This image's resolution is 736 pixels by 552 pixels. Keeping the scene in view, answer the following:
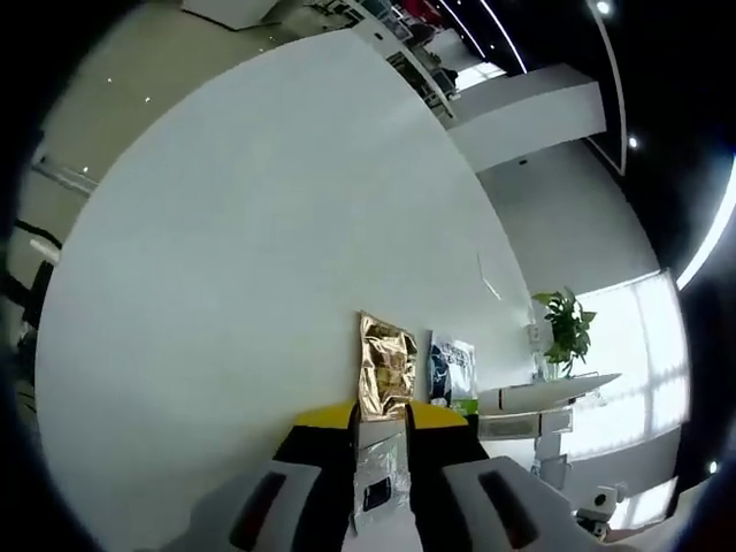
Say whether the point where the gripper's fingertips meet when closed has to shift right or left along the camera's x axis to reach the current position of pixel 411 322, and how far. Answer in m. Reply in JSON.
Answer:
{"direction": "right", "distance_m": 0.028}

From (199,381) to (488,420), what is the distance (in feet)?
0.908

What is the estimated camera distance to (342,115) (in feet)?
0.641

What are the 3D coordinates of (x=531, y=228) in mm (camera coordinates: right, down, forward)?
(1833, -757, 2434)

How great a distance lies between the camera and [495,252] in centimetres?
64.6

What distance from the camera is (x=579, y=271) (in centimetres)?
196.3

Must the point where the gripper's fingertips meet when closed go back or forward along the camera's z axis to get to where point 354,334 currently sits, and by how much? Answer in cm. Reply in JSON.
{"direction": "forward", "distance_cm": 2.0}

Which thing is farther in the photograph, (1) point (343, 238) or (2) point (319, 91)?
(2) point (319, 91)

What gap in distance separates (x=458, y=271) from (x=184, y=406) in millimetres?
323

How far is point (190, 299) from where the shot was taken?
0.076m

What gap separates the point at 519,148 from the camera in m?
2.017

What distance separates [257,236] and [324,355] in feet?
0.232

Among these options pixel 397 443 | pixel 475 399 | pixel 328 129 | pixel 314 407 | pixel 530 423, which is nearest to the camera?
pixel 314 407

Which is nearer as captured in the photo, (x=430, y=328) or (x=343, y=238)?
(x=343, y=238)

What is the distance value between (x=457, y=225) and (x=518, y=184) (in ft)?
10.342

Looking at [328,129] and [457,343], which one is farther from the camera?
[457,343]

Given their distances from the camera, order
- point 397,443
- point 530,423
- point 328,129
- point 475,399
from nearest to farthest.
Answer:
point 397,443 < point 328,129 < point 530,423 < point 475,399

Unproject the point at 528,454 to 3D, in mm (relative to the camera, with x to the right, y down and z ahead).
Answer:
(593, 649, 664)

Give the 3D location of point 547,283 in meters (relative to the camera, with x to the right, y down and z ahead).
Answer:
(1.833, -0.086, 2.180)

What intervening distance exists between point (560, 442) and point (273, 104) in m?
2.792

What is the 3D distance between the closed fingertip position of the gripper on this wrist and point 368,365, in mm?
16

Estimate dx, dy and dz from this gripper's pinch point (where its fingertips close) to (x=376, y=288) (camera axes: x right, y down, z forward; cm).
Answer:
(0.1, -5.3, 4.7)

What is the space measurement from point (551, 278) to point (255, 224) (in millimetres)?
2826

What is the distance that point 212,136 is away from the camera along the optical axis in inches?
3.53

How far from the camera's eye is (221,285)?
88mm

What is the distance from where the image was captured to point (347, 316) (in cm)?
14.3

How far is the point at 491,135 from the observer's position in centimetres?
195.6
